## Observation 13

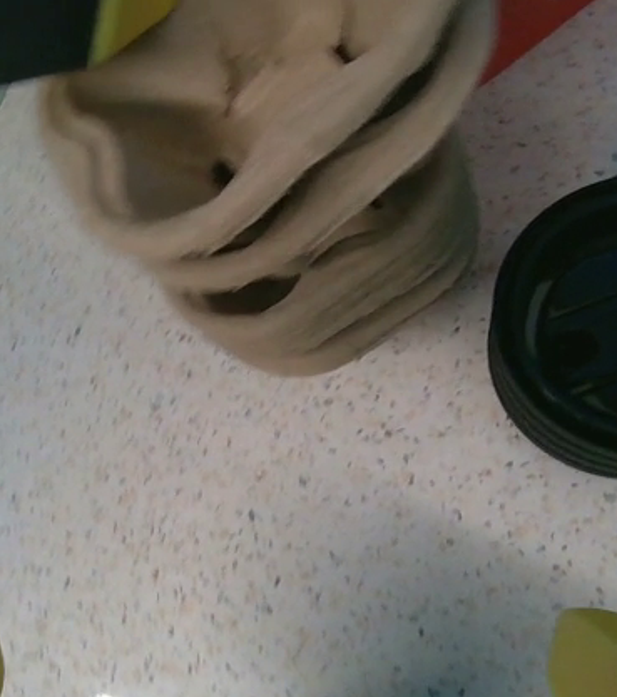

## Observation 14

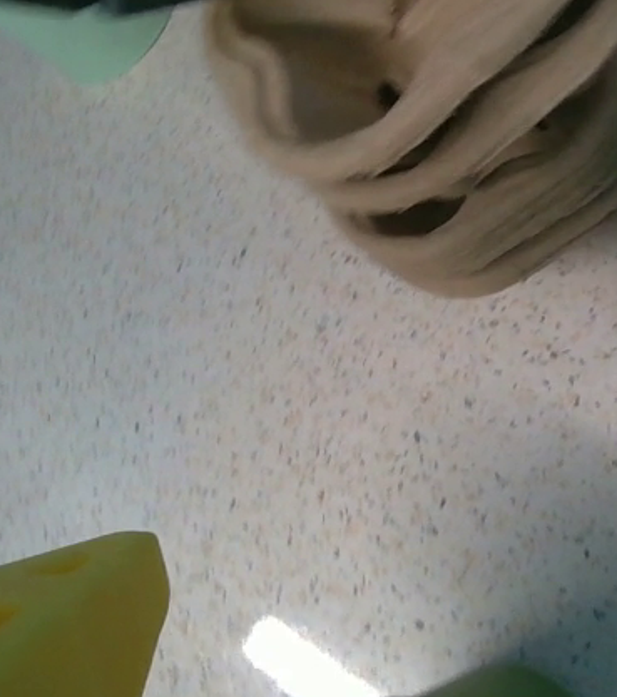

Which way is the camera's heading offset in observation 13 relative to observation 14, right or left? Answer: Right
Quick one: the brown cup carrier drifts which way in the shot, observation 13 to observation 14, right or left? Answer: Right
